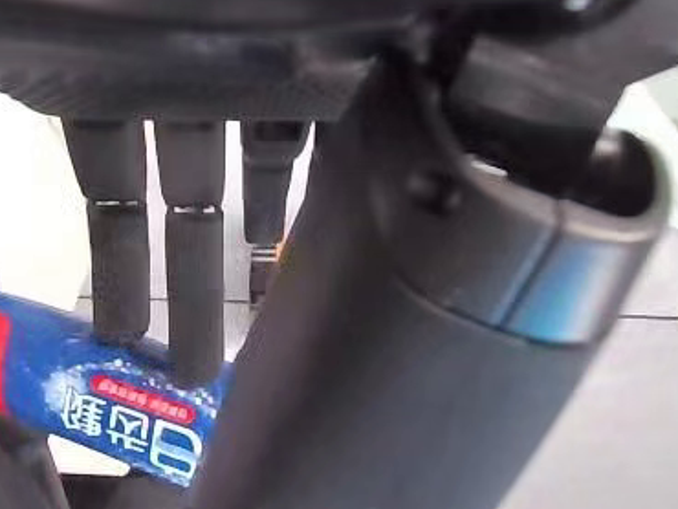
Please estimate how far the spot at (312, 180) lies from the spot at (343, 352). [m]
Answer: 0.022
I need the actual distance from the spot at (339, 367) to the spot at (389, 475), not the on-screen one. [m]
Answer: 0.014
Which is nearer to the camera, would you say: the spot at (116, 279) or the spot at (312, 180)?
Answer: spot at (312, 180)
